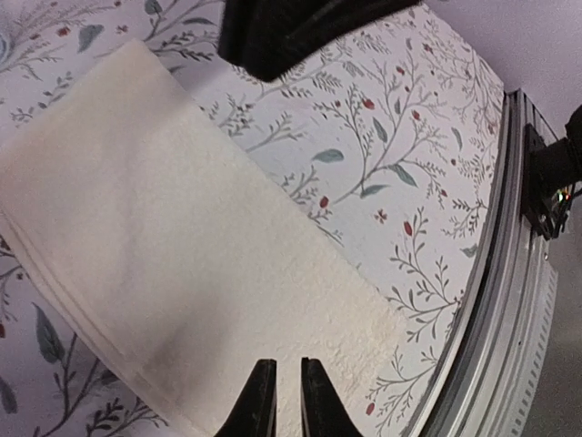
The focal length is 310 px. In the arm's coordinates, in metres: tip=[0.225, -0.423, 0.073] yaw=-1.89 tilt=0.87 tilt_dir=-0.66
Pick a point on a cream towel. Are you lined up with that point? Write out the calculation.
Cream towel: pixel (180, 263)
Where the gripper would land if lowered straight down: (244, 353)
Error right in the image ≈ -0.035 m
Error up in the image ≈ 0.046 m
Image right, in the arm's axes = (cos(yaw), sin(yaw)) = (cos(-1.89), sin(-1.89)) = (-0.314, -0.949)
Image up, in the arm's axes = (-sin(yaw), cos(yaw)) = (0.949, -0.314)
Move = error right × image right + error up × image up = -0.035 × (-0.314, -0.949) + 0.046 × (0.949, -0.314) = (0.055, 0.019) m
Goal = tip + move = (0.225, -0.423) + (0.055, 0.019) = (0.280, -0.404) m
Distance to move = √(0.055² + 0.019²) = 0.058 m
Lined up (within 0.02 m)? 0.058 ≥ 0.02, so no
